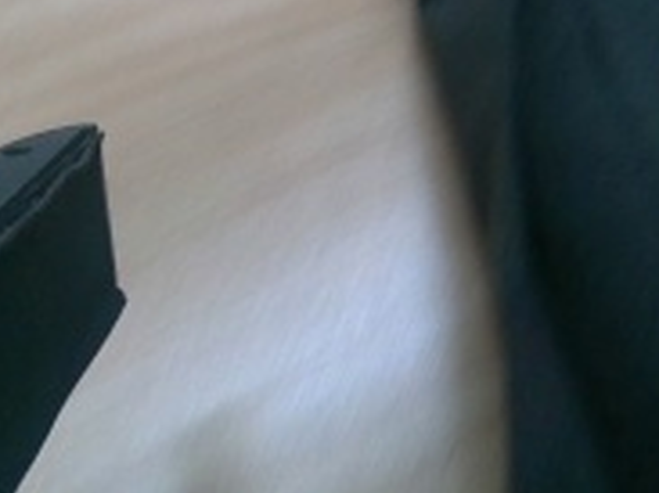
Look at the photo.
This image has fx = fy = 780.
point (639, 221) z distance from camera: 0.16 m
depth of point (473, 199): 0.17 m
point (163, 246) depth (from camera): 0.17 m
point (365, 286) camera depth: 0.17 m
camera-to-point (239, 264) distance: 0.17 m
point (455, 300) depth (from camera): 0.16 m
